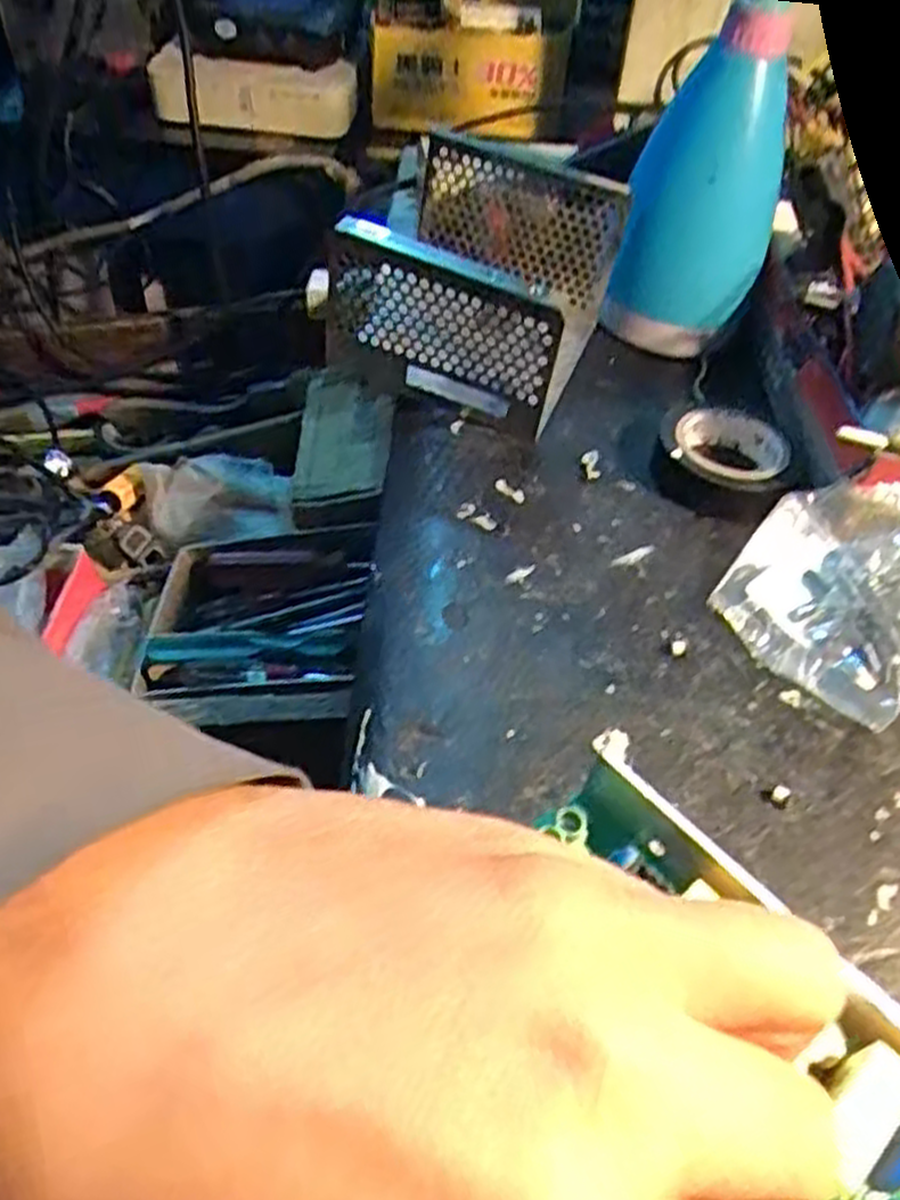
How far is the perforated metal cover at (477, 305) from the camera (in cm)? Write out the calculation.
Edges: (332, 233), (597, 319)
Physical size ≈ 13.5 cm
Size in the image = √((597 − 332)² + (319 − 233)²) = 279 px
Focal length ≈ 900 px
Distance = focal length × physical size ÷ size in the image = 900 × 13.5 ÷ 279 = 43.5 cm
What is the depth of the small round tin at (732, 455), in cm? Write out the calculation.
Edges: (660, 425), (789, 468)
Physical size ≈ 6.1 cm
Size in the image = √((789 − 660)² + (468 − 425)²) = 136 px
Distance = focal length × physical size ÷ size in the image = 900 × 6.1 ÷ 136 = 40.4 cm
